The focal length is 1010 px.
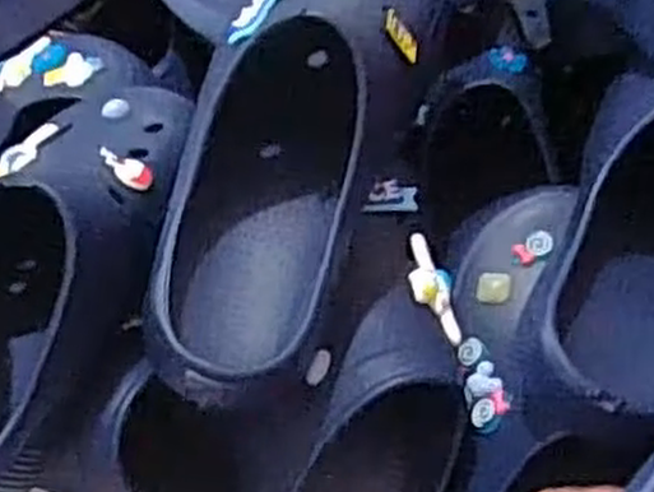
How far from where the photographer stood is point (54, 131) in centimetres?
54.9

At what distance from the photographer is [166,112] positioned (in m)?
0.575

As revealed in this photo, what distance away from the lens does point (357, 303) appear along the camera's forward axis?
526 mm

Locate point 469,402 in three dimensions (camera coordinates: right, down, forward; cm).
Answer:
(7.4, 8.1, 52.9)

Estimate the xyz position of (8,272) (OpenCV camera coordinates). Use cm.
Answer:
(-17.1, 1.4, 53.6)

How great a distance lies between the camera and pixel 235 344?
466 millimetres

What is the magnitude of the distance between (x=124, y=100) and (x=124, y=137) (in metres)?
0.037

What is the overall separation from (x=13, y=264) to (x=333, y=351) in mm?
181

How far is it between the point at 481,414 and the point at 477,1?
0.324 metres

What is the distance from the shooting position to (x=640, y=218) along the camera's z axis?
2.099ft

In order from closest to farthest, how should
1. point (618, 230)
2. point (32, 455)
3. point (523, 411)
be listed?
1. point (32, 455)
2. point (523, 411)
3. point (618, 230)

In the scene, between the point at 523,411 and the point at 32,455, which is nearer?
the point at 32,455

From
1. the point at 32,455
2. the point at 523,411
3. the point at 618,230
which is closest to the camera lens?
the point at 32,455

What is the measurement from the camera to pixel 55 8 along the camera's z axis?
79.2 centimetres

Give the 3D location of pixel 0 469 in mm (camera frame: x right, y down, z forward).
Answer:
(-148, 101, 452)

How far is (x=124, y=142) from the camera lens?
0.547 metres

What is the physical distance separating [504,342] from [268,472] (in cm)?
14.1

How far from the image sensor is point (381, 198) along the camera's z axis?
0.554 m

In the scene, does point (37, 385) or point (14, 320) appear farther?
point (14, 320)

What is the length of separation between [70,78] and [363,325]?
0.287 meters

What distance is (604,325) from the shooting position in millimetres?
482

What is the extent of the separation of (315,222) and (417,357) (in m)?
0.085

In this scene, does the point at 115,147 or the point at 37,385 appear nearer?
the point at 37,385
